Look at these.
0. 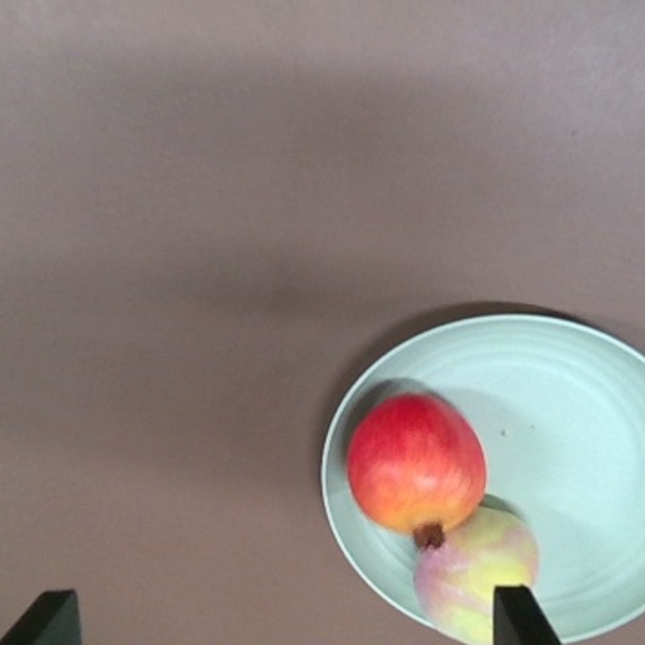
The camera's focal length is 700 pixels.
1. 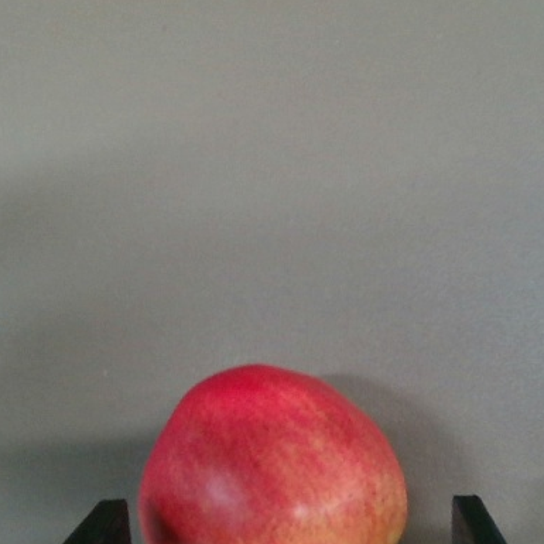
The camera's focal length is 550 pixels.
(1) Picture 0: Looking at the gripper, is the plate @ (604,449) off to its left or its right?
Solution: Right
